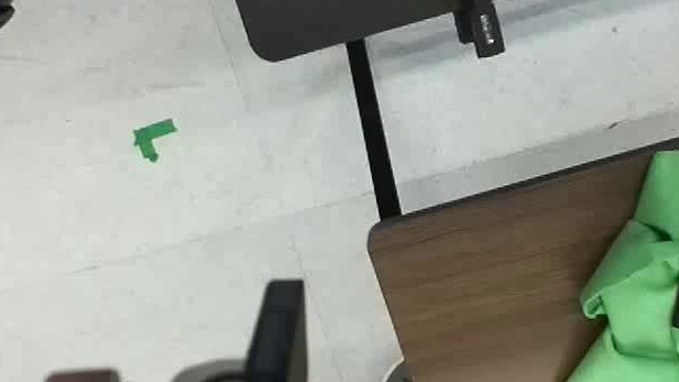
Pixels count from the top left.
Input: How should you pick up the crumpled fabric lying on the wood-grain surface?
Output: Pinch a raised fold of the fabric and lift it slowly so it doesn't drag anything along.
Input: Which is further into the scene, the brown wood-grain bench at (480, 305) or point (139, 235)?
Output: point (139, 235)
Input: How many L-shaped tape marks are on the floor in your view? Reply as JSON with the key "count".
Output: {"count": 1}
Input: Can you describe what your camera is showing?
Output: I see a pale tiled floor with an L-shaped piece of green tape on it, a dark panel at the top, and a brown wood-grain surface with crumpled green cloth on the right.
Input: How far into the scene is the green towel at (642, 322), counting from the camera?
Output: 0.65 metres
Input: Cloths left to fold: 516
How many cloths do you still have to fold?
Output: I still have 516 cloths to fold.
